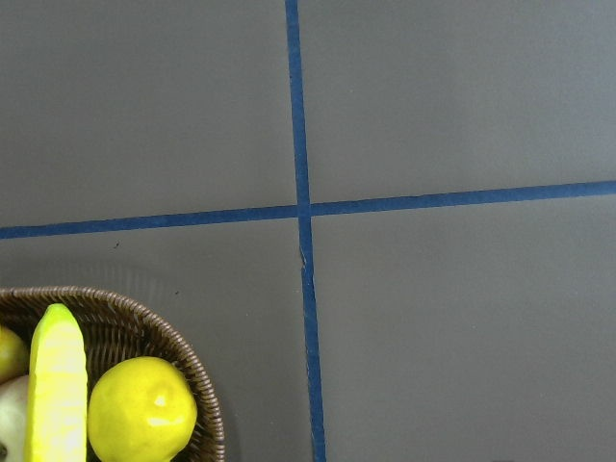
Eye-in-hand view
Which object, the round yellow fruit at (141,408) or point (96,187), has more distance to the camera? Point (96,187).
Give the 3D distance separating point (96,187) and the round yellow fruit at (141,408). 7.3 in.
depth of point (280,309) 13.9 in.
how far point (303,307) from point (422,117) 6.9 in.
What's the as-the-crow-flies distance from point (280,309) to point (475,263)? 6.1 in.
